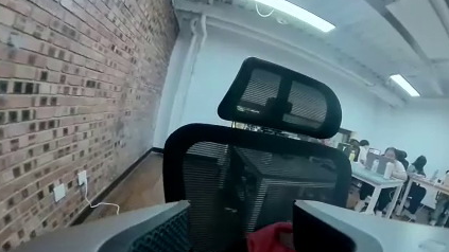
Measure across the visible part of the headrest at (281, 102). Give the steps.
Real size: about 16.6 cm
Opposite edges: (277, 128), (288, 69)
Size in the image = sqrt((288 - 277)^2 + (128 - 69)^2) = 60 px
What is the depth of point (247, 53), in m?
2.795
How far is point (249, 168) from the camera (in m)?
0.357
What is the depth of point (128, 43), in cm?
115.7
